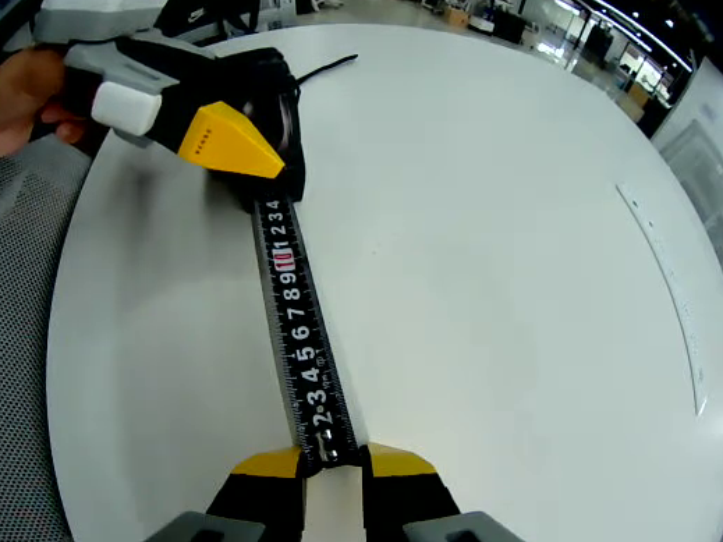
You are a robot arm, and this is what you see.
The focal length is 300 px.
the tape measure @ x=305, y=362 - width	24 mm
